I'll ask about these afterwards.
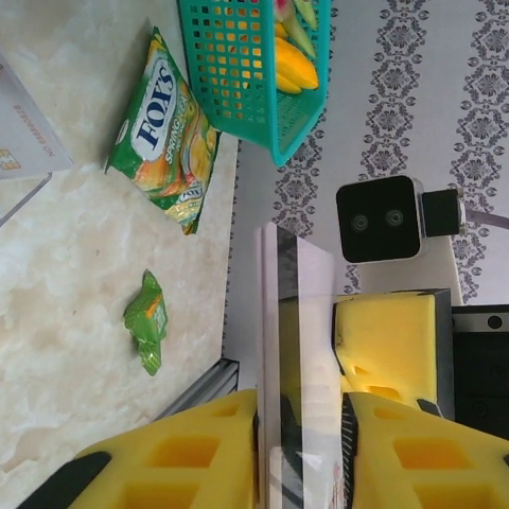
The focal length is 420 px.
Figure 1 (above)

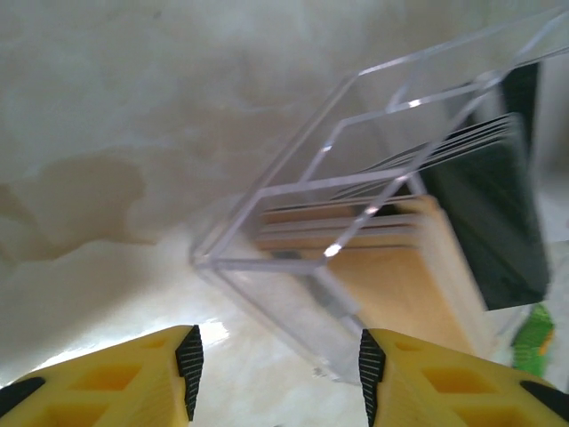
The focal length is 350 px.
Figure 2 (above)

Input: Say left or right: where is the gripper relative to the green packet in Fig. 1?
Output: right
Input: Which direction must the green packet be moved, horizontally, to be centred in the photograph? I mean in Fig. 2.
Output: left
